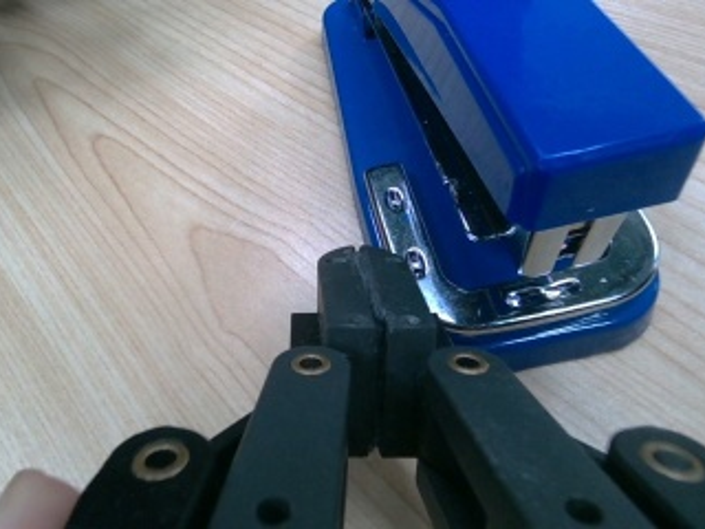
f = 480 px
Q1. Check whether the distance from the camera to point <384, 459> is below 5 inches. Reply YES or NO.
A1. YES.

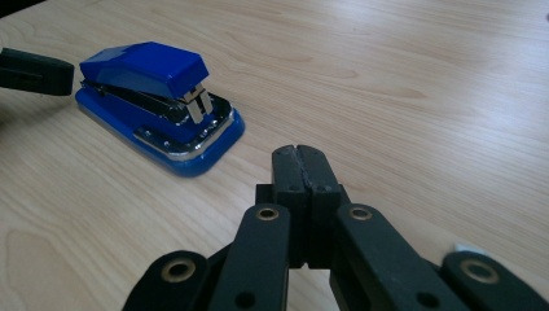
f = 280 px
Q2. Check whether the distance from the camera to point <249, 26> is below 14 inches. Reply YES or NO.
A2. YES.

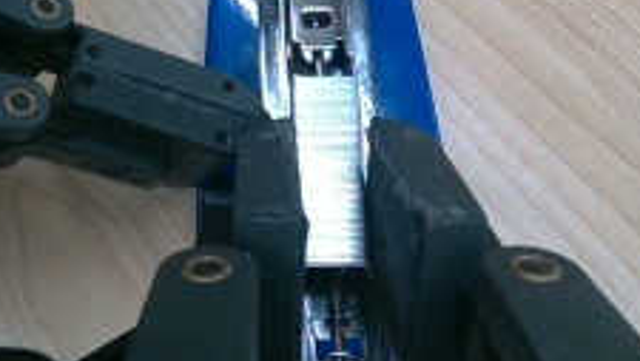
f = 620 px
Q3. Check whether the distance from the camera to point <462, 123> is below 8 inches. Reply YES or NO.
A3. YES.

